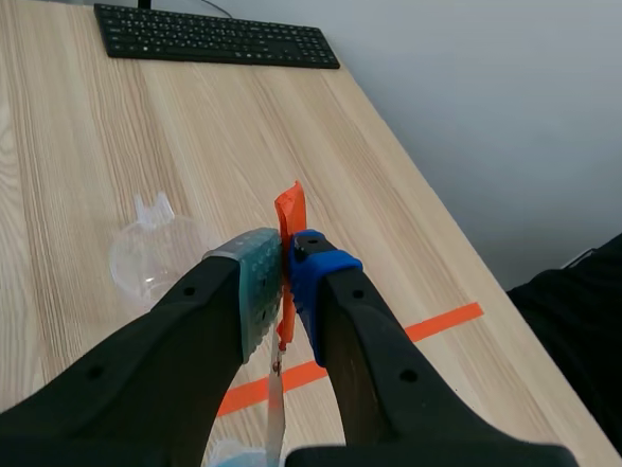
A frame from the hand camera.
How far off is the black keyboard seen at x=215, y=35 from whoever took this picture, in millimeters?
709 millimeters.
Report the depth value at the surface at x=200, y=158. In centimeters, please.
56 centimeters.
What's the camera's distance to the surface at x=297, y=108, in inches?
27 inches.
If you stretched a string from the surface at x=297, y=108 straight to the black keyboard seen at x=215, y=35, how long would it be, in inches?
8 inches.
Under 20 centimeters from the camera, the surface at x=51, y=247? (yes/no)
No.
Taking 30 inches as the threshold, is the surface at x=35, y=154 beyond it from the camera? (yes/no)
No.
